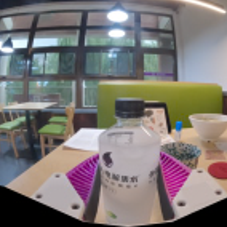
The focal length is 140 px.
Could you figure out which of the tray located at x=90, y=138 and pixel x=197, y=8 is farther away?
Pixel x=197, y=8.
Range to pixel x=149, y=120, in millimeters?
683 millimeters.
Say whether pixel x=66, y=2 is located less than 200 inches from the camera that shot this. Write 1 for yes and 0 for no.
1
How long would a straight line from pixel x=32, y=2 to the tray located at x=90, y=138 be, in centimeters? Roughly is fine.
370 centimeters.
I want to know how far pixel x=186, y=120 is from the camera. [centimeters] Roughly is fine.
124 centimeters.
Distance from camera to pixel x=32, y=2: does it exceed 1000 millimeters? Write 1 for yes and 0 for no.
1
